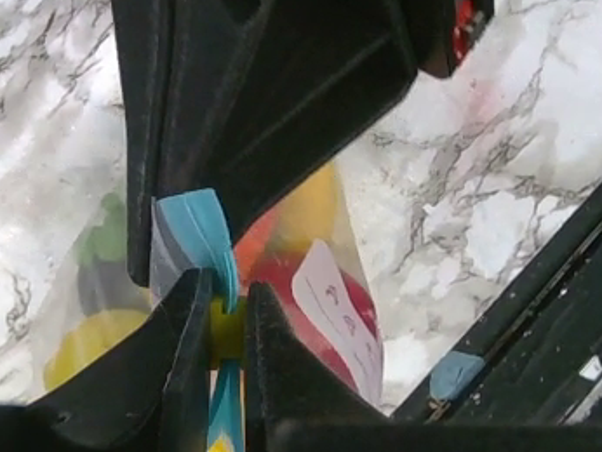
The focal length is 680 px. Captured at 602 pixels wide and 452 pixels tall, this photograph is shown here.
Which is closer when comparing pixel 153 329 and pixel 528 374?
pixel 153 329

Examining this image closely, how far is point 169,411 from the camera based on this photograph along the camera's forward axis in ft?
0.264

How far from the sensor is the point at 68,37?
36.2 cm

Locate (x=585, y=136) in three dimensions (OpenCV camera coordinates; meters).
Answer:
(0.182, -0.058, 0.447)

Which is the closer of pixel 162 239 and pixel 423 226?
pixel 162 239

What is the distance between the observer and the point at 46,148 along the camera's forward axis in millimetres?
362

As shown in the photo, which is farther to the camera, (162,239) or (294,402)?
(162,239)

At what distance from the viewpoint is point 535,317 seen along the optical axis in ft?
1.468

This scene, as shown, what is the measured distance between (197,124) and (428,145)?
0.308 metres

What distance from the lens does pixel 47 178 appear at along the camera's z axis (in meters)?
0.363

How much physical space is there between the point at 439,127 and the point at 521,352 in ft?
0.502

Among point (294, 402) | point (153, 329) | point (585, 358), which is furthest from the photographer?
point (585, 358)

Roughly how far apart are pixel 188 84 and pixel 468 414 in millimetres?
367

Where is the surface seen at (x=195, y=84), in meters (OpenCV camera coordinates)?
(-0.019, -0.026, 0.124)

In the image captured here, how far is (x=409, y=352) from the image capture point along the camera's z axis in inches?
16.64

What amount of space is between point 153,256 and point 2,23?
26.5cm

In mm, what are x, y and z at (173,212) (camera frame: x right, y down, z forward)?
(-27, -3, 140)

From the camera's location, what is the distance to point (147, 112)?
134 mm

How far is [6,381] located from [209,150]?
0.947 ft

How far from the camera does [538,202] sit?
44.1cm

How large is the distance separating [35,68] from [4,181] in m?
0.064

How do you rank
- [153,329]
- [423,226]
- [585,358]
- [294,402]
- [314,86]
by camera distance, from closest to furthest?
[294,402], [153,329], [314,86], [423,226], [585,358]

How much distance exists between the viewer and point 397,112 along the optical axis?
0.414m
